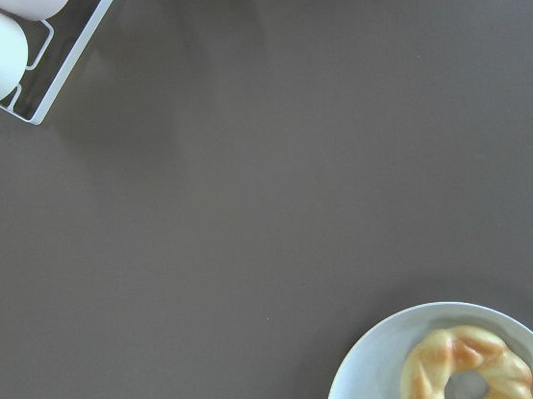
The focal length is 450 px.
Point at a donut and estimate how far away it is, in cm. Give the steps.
Location: (460, 348)
Edges: (403, 367), (528, 367)
Apparent size = 528 - 403 = 125 px
True size ~ 9.7 cm
Distance = focal length * true size / apparent size = 450 * 9.7 / 125 = 34.9 cm
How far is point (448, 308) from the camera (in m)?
0.36
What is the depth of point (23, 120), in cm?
40.0
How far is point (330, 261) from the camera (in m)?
0.39
